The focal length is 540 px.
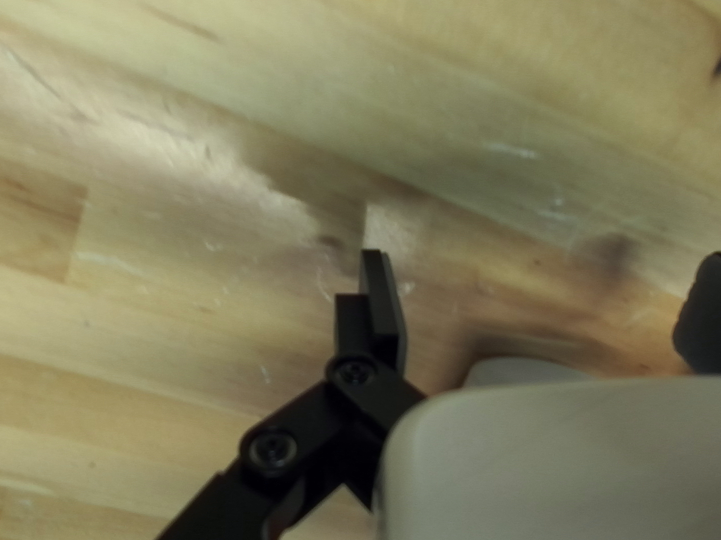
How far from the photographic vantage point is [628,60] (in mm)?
143

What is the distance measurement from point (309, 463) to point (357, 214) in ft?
0.27

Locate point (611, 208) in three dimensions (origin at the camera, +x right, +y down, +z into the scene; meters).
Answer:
(0.075, -0.018, 0.166)

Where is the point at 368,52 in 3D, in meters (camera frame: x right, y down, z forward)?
(0.002, -0.054, 0.133)

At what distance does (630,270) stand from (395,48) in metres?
0.11

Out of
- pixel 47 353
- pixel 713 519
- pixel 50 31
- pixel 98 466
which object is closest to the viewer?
pixel 713 519

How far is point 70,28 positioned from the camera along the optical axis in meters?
0.12

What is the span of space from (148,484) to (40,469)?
0.04 meters

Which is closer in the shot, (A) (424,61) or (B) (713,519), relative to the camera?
(B) (713,519)

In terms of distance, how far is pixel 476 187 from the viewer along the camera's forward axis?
156 millimetres

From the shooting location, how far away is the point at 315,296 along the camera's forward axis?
169 mm

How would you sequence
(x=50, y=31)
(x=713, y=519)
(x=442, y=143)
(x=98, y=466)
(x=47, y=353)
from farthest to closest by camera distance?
(x=98, y=466), (x=47, y=353), (x=442, y=143), (x=50, y=31), (x=713, y=519)

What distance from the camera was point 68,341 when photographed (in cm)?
16.6

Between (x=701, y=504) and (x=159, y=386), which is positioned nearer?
(x=701, y=504)

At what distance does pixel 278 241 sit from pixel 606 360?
0.13 metres

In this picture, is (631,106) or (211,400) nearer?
(631,106)

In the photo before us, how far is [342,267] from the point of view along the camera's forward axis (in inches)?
6.48

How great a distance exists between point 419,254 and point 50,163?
0.11 m

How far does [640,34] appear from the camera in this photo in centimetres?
14.0

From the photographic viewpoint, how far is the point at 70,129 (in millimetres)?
133

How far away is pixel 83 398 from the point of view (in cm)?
18.0

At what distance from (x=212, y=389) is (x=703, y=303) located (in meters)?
0.15

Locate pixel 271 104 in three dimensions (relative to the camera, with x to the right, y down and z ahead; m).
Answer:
(-0.023, -0.043, 0.136)
